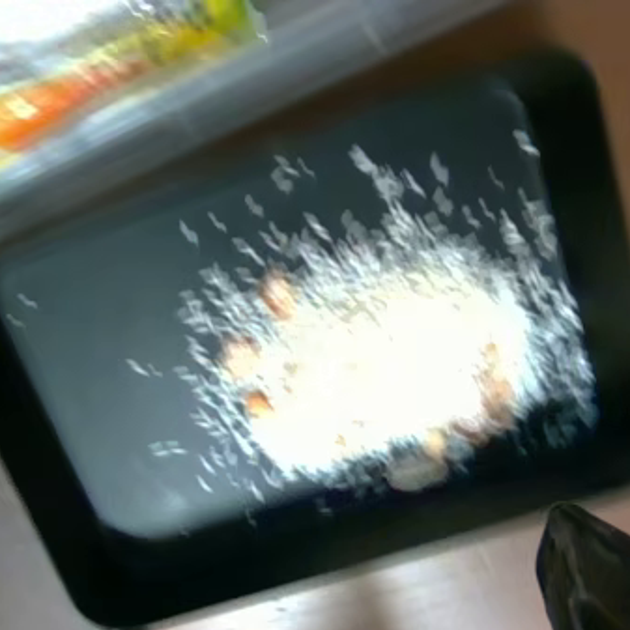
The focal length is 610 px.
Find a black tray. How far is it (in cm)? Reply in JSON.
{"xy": [169, 543], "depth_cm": 31.5}
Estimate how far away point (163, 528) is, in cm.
31.3
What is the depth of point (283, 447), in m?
0.295
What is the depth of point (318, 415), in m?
0.289
